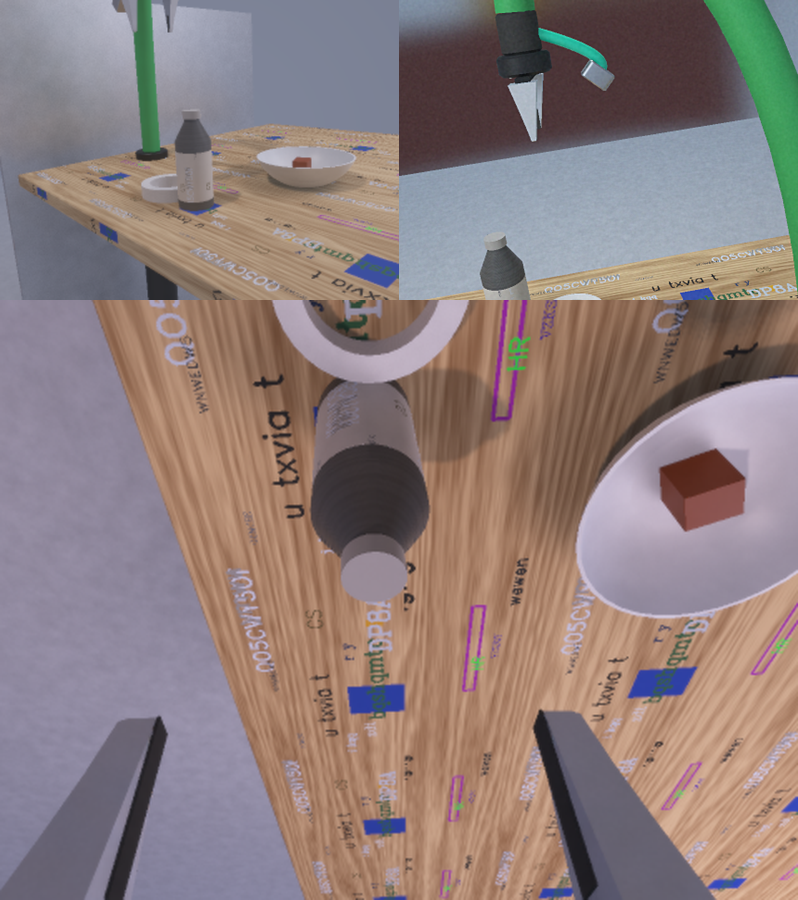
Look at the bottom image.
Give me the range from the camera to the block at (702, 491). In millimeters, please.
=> I'd estimate 382 mm.
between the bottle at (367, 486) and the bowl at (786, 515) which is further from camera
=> The bowl, I'd say.
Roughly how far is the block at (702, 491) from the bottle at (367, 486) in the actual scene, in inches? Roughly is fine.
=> Best guess: 10 in.
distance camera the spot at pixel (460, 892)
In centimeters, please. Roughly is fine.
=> It's roughly 98 cm from the lens.
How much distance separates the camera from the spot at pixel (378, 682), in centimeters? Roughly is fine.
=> Around 56 cm.
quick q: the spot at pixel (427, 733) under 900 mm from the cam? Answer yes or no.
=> Yes
